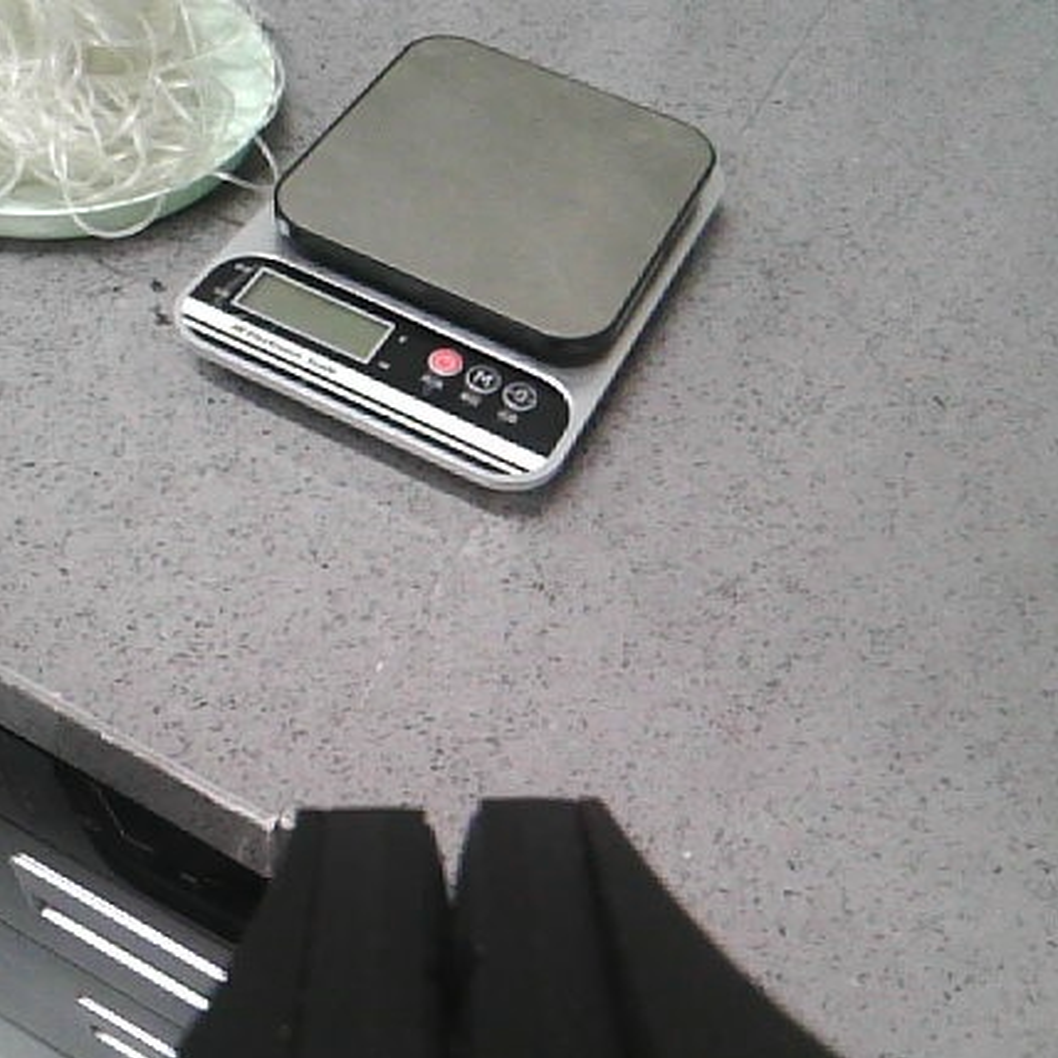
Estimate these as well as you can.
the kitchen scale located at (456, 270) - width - 5.6 inches
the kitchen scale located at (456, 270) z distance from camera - 17.2 inches
